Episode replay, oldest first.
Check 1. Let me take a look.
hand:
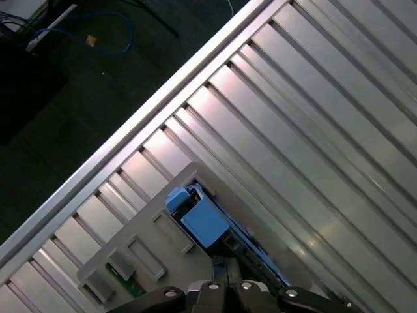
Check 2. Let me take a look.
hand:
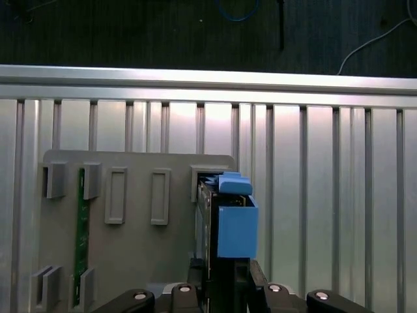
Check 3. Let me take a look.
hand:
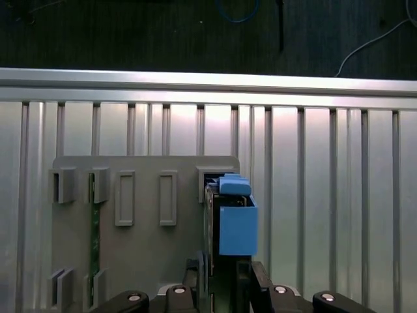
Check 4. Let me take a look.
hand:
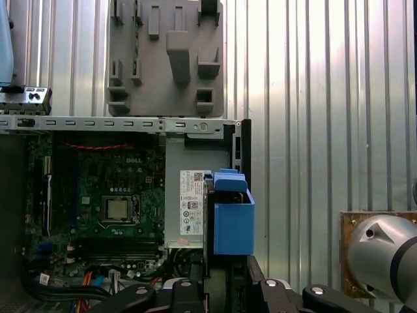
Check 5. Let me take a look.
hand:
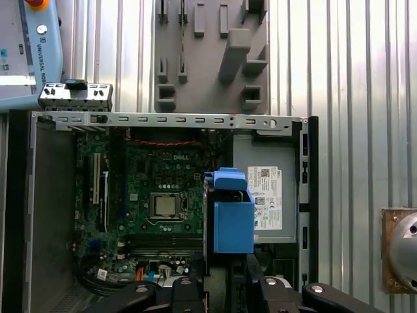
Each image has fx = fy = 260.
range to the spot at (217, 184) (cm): 13
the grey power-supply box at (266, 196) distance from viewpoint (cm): 32
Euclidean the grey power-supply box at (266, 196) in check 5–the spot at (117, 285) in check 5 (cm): 25
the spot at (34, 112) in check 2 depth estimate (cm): 28
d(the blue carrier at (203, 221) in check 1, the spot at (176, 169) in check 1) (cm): 17
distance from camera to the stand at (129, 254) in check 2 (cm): 28
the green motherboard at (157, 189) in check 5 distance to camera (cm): 45
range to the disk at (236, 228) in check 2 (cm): 13
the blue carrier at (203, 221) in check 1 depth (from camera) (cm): 17
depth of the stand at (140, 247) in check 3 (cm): 28
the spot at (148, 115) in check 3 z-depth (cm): 30
